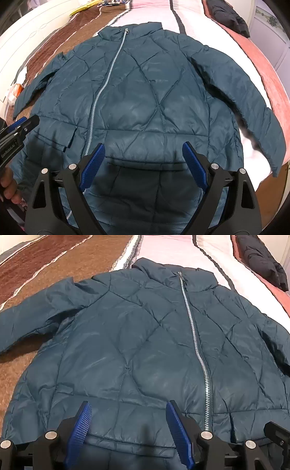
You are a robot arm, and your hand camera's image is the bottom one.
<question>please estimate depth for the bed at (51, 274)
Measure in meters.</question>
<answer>Somewhere near 0.397 m.</answer>
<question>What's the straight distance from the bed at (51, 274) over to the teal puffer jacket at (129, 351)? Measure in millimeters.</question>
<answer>~409 mm</answer>
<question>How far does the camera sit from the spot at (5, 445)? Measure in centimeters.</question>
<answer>Estimated at 4.5 cm.</answer>
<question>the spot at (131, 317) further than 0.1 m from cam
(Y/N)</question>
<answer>Y</answer>
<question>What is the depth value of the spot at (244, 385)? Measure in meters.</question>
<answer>About 0.205 m.</answer>
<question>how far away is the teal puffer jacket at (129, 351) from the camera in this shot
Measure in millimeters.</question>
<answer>I'd estimate 215 mm.</answer>
